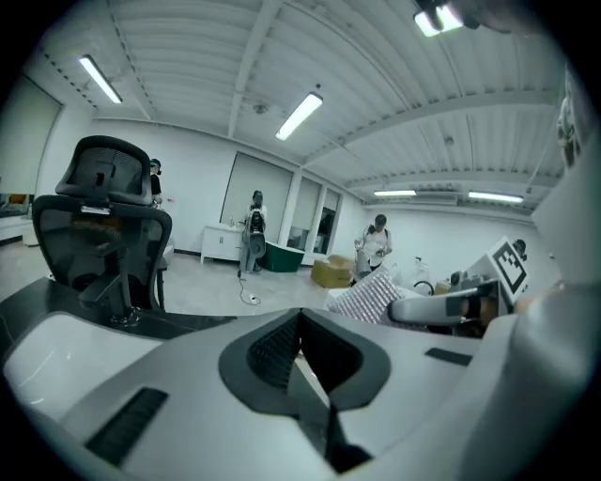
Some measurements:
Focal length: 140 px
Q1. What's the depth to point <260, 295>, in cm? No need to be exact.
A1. 196

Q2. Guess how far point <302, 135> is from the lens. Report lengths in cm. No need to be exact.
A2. 249

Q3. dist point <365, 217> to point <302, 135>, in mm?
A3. 3908

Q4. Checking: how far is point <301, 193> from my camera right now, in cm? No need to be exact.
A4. 396

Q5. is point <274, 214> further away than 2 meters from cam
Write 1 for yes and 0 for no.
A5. 1

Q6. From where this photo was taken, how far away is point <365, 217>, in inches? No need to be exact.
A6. 206

